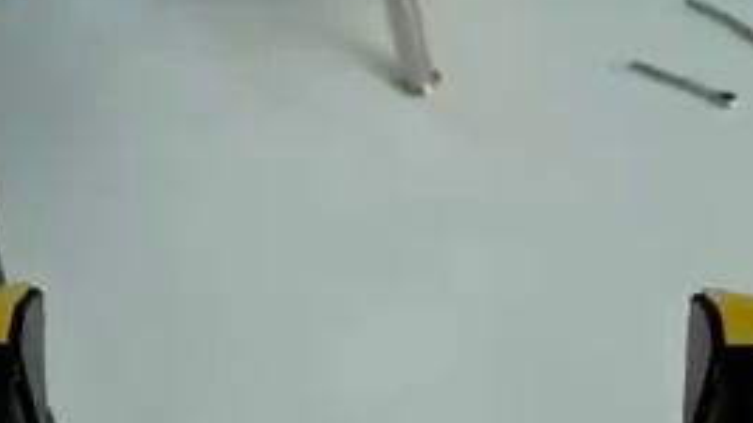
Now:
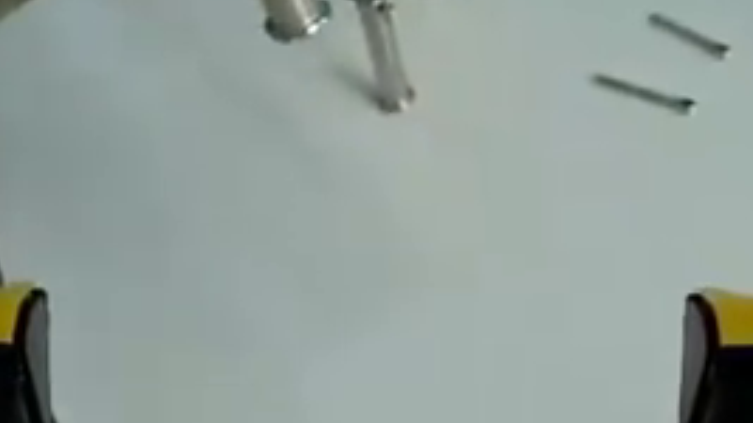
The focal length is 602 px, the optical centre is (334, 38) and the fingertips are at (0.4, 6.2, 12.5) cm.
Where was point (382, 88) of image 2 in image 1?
[405, 70]
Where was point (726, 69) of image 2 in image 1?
out of view
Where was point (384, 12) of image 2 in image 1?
out of view
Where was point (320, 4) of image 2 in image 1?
out of view
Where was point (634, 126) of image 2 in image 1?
[665, 117]
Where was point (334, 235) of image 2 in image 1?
[351, 228]
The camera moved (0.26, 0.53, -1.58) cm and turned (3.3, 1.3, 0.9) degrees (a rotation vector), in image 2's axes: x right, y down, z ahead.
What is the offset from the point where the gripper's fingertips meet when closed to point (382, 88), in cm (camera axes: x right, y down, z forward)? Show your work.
Match in image 1: (405, 70)
Lens distortion: too large to triangulate
Depth ~ 28.8 cm
Right of the camera = (x - centre x) * depth / focal length = (382 - 334) * 28.8 / 602 = 2.3 cm
Down from the camera = (y - centre y) * depth / focal length = (88 - 38) * 28.8 / 602 = 2.4 cm
Offset = (right, down, depth) - fingertips = (2.3, 2.4, 28.8) - (0.4, 6.2, 12.5) = (1.9, -3.8, 16.3) cm
Between the fingers? no
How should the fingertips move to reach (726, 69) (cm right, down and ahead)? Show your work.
Match in image 1: out of view, so can't triangulate
Depth ~ 24.9 cm
Right of the camera ~ 19.1 cm
Down from the camera ~ 1.5 cm
Offset = (right, down, depth) - fingertips = (19.1, 1.5, 24.9) - (0.4, 6.2, 12.5) = (18.7, -4.7, 12.4) cm
Between the fingers? no
